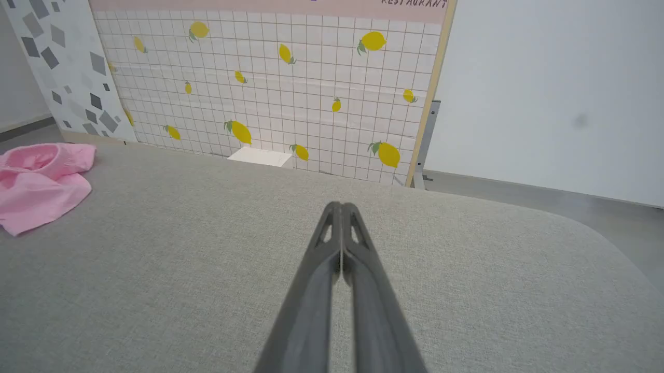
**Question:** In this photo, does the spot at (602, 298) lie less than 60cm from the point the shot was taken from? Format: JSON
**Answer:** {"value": true}

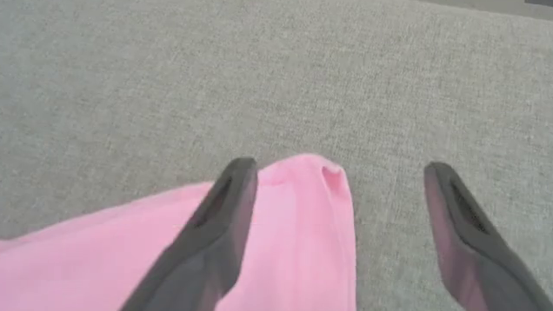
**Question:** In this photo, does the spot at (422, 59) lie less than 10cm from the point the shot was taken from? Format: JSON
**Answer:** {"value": false}

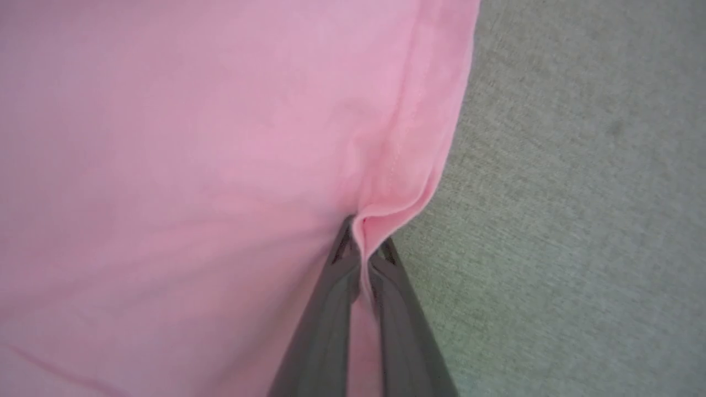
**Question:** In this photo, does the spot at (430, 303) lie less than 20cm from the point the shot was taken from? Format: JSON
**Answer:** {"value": true}

